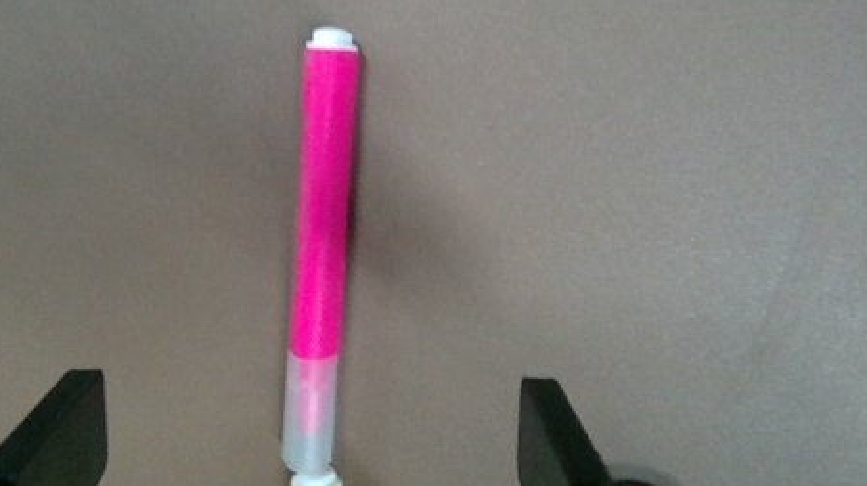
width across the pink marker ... 0.6 in
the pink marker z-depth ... 8.3 in
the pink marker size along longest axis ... 5.3 in
